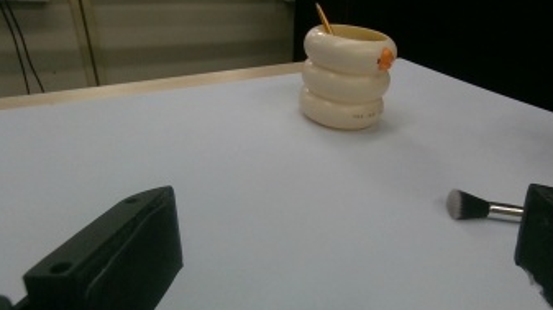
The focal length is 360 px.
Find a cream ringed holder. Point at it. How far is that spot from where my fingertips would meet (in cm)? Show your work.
Where the fingertips would meet: pixel (344, 196), depth ≈ 11.2 cm
Cream ringed holder: pixel (345, 77), depth ≈ 36.9 cm
Forward = object depth - fingertip depth = 36.9 - 11.2 = 25.7 cm
Right of the fingertips ≈ 2.6 cm
Down from the fingertips ≈ -10.8 cm
Distance = √(forward² + right² + down²) = √(25.7² + 2.6² + (-10.8)²) = 28.0 cm
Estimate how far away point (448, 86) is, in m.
0.608
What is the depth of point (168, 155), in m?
0.318
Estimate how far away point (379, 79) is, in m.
0.376
